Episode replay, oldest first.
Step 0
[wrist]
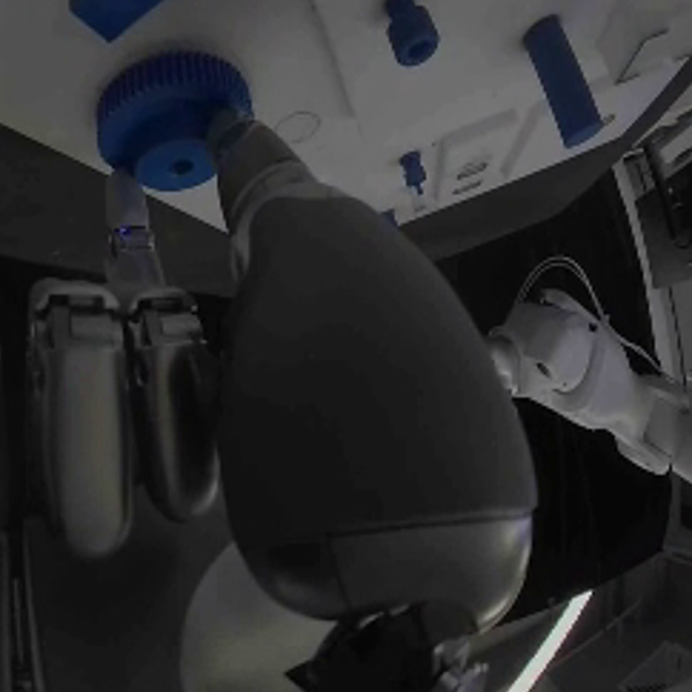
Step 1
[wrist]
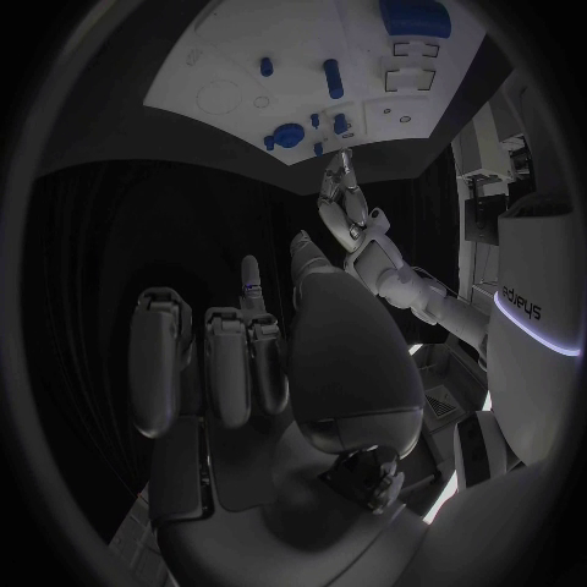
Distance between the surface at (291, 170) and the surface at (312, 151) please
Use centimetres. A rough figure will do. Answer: 14
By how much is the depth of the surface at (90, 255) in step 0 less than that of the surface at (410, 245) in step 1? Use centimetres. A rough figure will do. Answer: 88
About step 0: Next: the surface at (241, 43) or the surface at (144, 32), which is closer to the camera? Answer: surface at (144, 32)
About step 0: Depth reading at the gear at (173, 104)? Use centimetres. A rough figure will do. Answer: 10
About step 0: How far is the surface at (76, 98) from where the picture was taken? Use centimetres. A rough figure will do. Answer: 9
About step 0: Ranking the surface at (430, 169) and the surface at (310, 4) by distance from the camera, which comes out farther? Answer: surface at (430, 169)
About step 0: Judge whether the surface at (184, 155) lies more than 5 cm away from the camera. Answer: yes
